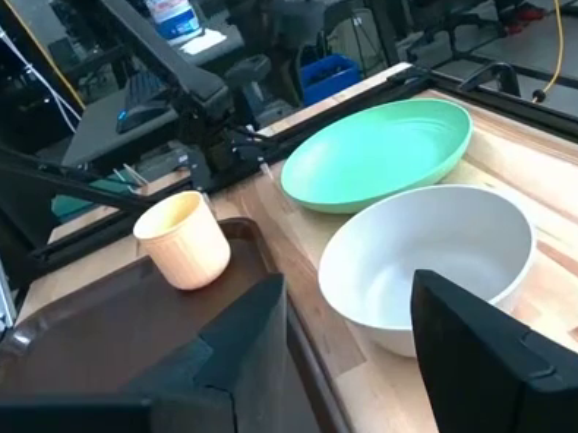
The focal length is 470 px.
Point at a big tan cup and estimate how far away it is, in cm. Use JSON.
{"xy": [177, 230], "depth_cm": 50.4}
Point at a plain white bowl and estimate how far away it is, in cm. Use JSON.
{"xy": [449, 230], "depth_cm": 43.9}
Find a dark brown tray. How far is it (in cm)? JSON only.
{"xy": [89, 341], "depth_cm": 55.0}
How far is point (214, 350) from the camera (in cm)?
6.7
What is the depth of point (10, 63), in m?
3.678
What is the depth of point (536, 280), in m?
0.388
